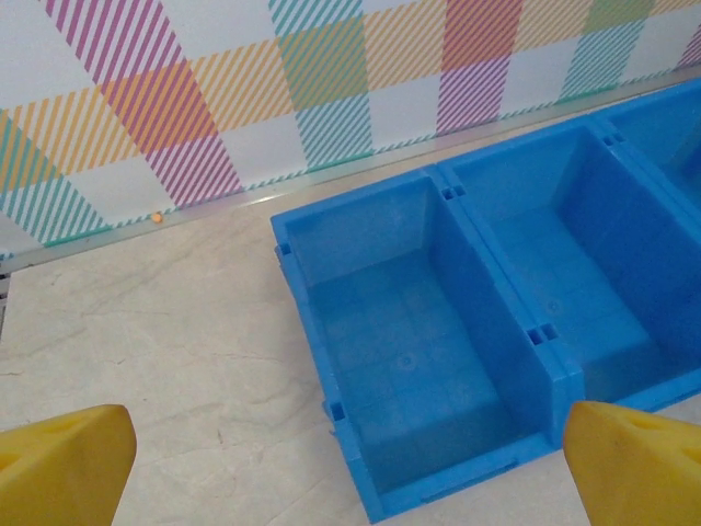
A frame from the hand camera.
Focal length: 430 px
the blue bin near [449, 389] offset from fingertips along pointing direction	23 cm
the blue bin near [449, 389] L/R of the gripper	right
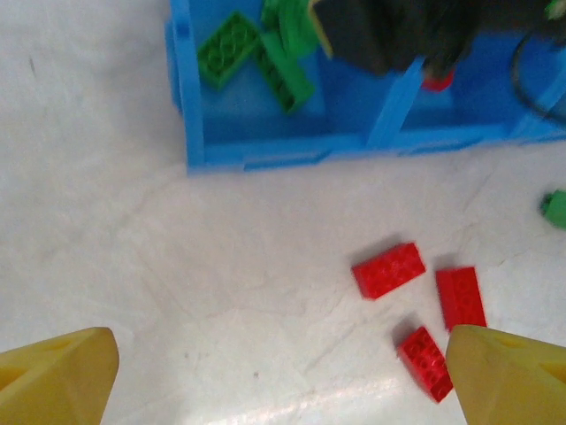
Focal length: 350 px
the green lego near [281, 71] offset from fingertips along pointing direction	25 cm
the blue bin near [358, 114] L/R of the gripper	right
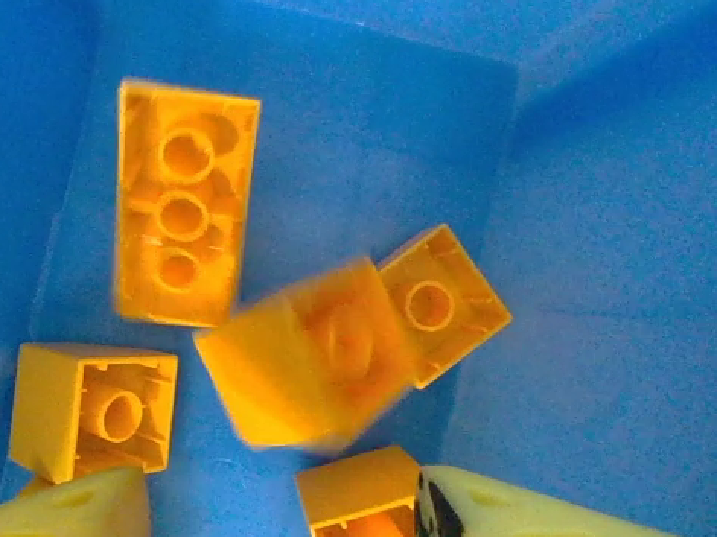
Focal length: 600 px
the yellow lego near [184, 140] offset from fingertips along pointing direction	8 cm
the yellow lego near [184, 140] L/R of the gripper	left
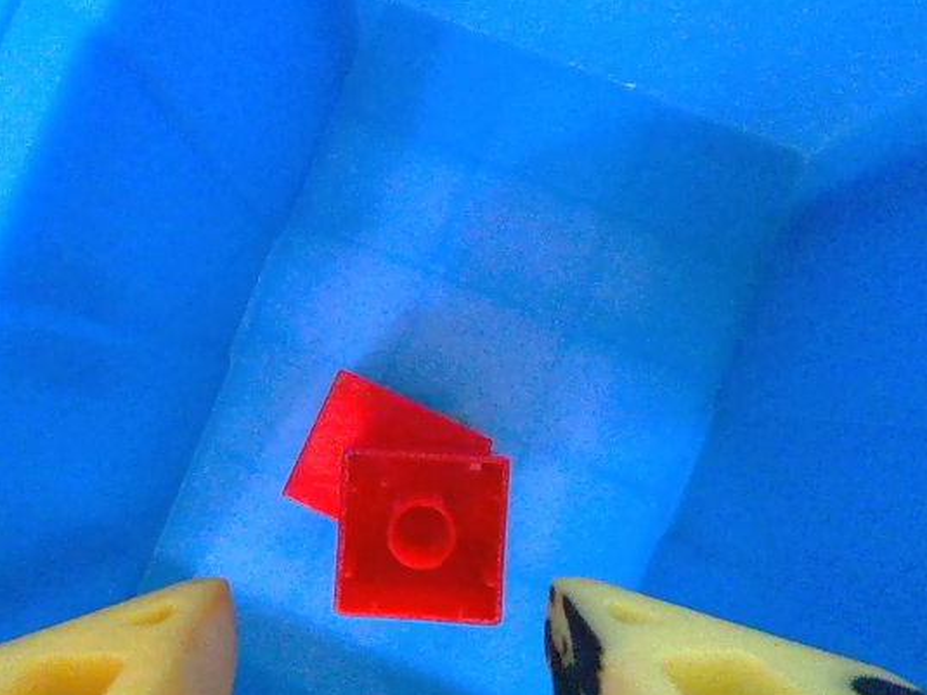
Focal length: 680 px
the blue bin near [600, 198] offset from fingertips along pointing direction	12 cm
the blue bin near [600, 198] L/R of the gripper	right
